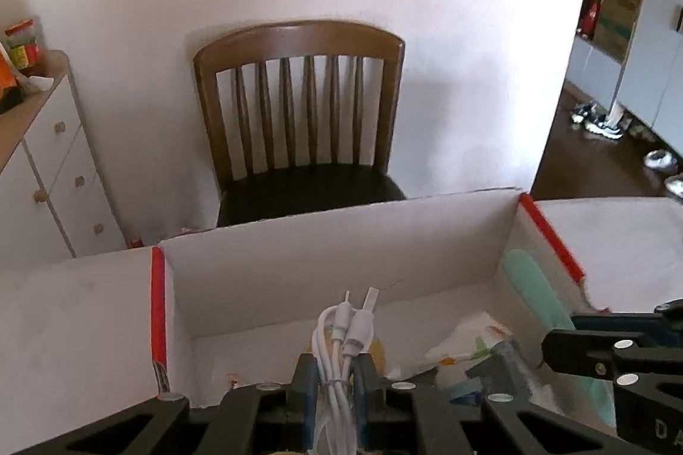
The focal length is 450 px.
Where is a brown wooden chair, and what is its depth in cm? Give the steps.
Location: (300, 117)
Edge pixels: (205, 131), (397, 104)
Size in the image = sqrt((397 - 205)^2 + (131 - 104)^2) = 194 px
Actual size: about 43.6 cm
Depth = focal length * actual size / size in the image = 450 * 43.6 / 194 = 101.1 cm
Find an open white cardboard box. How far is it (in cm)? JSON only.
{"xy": [315, 272], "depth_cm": 33.2}
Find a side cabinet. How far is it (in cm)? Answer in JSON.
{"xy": [52, 164], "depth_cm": 70.6}
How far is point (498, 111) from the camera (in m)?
1.151
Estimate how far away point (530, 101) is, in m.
1.143
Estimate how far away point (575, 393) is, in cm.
28.5
